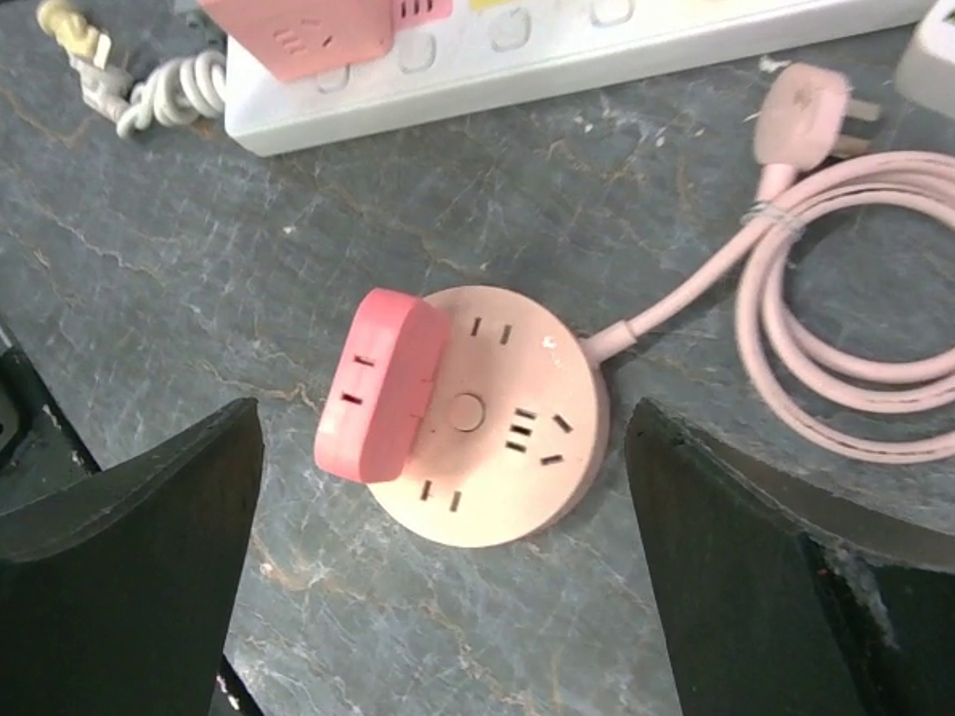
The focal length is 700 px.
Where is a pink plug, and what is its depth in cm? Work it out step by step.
Location: (376, 406)
Edges: (351, 478), (413, 298)
Size in the image = sqrt((413 - 351)^2 + (478 - 298)^2) = 190 px
Actual size ≈ 6.1 cm
Distance from the camera = focal length * actual size / size in the image = 700 * 6.1 / 190 = 22.5 cm
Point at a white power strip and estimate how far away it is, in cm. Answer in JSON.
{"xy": [575, 32], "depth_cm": 27.8}
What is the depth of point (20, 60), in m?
0.444
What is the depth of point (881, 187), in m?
0.243
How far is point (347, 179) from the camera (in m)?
0.340
